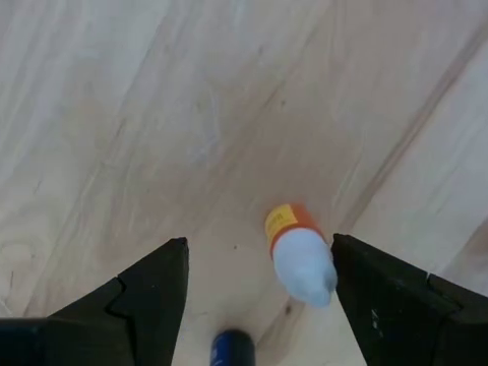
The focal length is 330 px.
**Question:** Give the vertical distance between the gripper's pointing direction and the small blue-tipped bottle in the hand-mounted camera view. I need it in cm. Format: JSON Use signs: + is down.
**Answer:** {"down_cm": 4.8}

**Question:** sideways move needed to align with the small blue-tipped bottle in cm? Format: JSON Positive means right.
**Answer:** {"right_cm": -0.8}

